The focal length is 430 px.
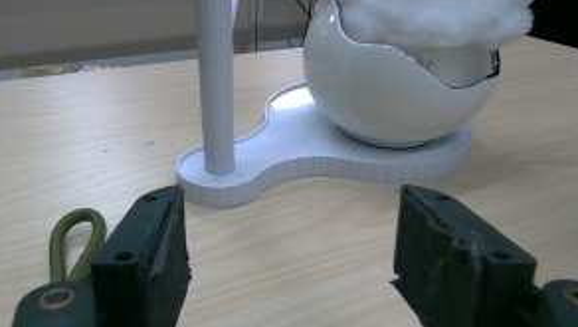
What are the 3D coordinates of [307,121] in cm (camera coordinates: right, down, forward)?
(1.4, -3.3, 34.9)

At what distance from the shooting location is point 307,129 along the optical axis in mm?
337

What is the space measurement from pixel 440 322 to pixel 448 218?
0.066 ft

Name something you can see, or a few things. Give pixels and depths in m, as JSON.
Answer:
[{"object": "thin upright pole", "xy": [214, 58], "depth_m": 0.240}, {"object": "white stand", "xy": [303, 151], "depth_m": 0.308}]

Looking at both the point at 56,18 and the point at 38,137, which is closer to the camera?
the point at 38,137

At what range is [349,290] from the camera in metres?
0.215

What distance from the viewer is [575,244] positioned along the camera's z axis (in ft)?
0.849

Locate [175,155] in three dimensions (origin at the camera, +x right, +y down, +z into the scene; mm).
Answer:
(-86, -6, 320)

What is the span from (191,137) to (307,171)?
0.349 feet

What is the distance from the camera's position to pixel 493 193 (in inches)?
11.86

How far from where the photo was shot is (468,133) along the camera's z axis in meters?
0.349

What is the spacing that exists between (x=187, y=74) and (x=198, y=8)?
260 millimetres

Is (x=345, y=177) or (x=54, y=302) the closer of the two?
(x=54, y=302)

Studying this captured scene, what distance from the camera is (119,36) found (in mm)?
1499

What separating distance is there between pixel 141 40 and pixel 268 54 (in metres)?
1.146

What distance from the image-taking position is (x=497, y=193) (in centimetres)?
30.2

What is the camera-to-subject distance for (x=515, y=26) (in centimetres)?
29.0

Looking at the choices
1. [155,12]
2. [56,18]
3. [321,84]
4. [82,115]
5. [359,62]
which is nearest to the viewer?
[359,62]
